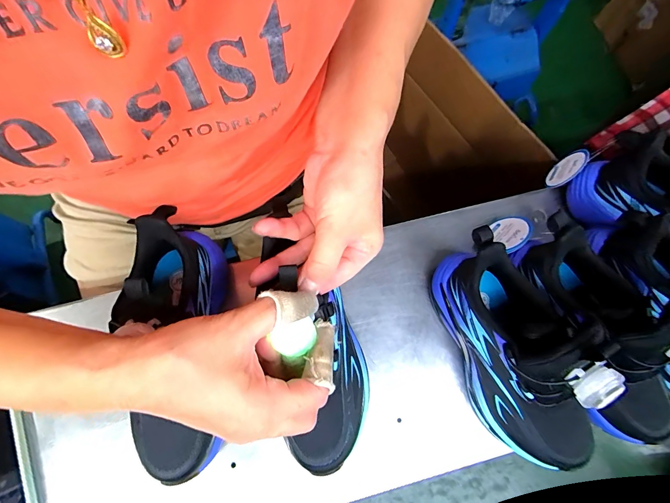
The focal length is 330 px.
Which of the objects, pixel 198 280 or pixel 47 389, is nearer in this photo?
pixel 47 389

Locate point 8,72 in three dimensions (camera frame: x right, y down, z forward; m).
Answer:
(-0.129, -0.071, 0.129)

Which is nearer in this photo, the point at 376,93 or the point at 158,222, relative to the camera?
the point at 376,93

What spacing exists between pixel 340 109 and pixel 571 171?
28.7cm

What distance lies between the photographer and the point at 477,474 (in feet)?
1.022

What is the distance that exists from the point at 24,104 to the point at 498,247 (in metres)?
0.293

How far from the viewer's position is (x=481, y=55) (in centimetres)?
112.7

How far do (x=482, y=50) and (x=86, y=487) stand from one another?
1416 millimetres

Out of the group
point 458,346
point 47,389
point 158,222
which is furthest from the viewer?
point 458,346

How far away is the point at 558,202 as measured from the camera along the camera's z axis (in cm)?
36.5

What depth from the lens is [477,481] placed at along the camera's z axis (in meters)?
0.310

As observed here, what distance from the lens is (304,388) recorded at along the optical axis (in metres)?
0.197

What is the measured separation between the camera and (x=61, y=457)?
0.296m

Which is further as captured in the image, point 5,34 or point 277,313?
point 277,313

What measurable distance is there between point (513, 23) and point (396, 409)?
123.4cm

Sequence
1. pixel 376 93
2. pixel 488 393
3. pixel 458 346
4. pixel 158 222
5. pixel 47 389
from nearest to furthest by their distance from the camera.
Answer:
pixel 47 389 → pixel 376 93 → pixel 158 222 → pixel 488 393 → pixel 458 346

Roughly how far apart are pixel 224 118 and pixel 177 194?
0.377 feet

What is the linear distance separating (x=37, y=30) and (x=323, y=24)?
0.415 feet

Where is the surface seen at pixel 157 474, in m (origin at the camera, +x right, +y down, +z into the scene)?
(-0.138, 0.173, 0.254)

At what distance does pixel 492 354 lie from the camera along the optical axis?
0.270m

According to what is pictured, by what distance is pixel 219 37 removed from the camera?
0.153 m

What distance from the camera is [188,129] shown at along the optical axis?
0.630 feet

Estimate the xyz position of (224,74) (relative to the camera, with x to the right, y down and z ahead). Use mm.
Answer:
(-57, -90, 167)
